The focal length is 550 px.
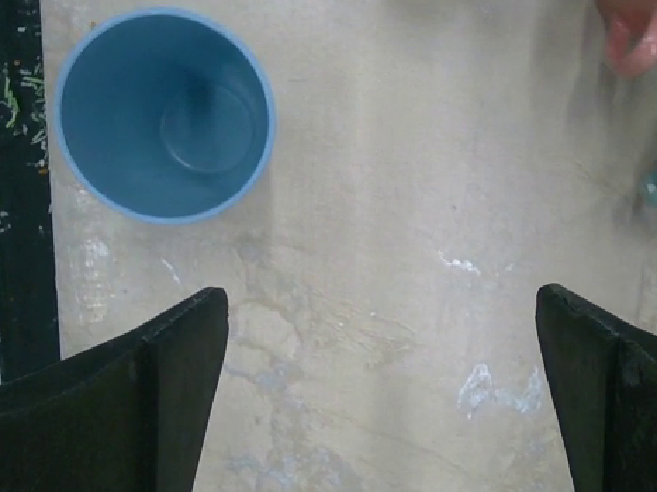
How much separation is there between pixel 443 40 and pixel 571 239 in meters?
0.147

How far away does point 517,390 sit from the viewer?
350 mm

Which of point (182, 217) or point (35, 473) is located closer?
point (35, 473)

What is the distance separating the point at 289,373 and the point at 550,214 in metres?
0.188

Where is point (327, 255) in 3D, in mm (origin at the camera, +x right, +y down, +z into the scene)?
(0, 5, 328)

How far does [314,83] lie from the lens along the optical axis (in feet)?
1.020

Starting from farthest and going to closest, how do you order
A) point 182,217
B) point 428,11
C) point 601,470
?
point 428,11, point 182,217, point 601,470

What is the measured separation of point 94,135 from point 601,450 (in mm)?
208

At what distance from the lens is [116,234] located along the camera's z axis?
12.51 inches

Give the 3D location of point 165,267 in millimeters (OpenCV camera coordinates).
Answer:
(-91, 12, 323)

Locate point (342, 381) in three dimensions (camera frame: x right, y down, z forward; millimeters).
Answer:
(9, 83, 341)

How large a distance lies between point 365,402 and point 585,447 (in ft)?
0.795

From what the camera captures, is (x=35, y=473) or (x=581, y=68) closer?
(x=35, y=473)

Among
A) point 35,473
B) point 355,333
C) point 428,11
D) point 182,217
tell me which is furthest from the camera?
point 355,333

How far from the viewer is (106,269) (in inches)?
12.62

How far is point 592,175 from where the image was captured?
0.330 metres

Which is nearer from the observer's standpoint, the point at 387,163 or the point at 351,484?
the point at 387,163

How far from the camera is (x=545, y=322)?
0.451 feet

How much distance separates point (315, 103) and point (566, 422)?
0.234 meters

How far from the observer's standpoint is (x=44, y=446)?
74 millimetres

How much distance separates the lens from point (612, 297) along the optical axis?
345 mm

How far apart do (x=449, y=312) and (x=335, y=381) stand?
0.082m

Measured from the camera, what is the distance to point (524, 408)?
353mm
